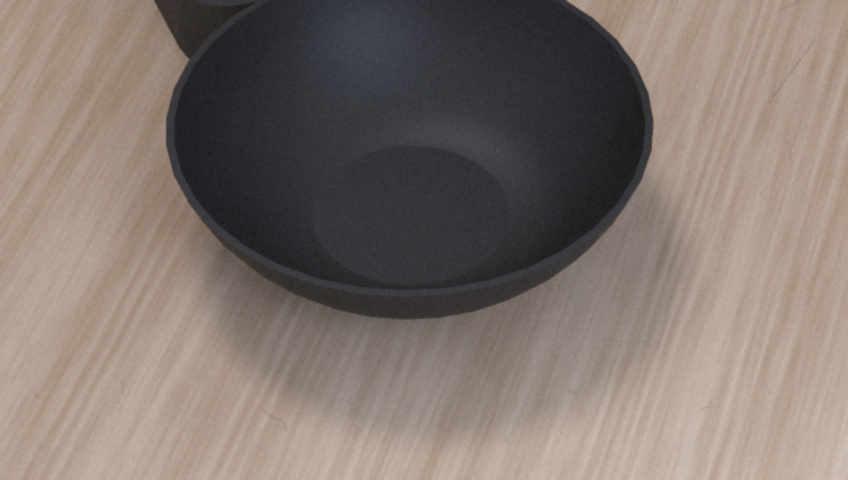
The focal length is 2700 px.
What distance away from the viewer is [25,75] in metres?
1.064

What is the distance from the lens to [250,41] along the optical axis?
1.014m

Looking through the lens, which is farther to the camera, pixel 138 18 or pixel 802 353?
pixel 138 18

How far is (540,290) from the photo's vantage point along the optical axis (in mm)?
980

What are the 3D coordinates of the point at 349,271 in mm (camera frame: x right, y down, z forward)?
(-27, 11, 982)

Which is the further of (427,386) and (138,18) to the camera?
(138,18)

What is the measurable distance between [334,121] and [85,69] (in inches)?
4.27

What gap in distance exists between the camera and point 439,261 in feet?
3.233

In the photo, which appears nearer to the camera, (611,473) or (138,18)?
(611,473)

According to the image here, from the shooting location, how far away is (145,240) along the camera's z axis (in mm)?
1000

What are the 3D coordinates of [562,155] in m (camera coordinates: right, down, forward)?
(0.052, -0.032, 1.008)

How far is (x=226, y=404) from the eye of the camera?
0.943 metres

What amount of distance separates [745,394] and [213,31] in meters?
0.260

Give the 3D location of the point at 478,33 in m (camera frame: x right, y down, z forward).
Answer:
(0.021, -0.079, 1.032)

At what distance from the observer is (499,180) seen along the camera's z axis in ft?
3.328

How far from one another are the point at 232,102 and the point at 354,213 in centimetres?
6.2

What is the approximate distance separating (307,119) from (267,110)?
1.7 cm

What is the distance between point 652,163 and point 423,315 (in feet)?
0.465

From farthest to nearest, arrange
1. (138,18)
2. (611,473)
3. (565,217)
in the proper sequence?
(138,18)
(565,217)
(611,473)

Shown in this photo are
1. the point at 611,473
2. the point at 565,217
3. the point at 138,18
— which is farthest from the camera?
the point at 138,18

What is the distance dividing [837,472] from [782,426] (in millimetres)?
27

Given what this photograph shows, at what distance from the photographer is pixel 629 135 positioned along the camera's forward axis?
3.210ft

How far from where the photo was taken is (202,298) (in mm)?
979
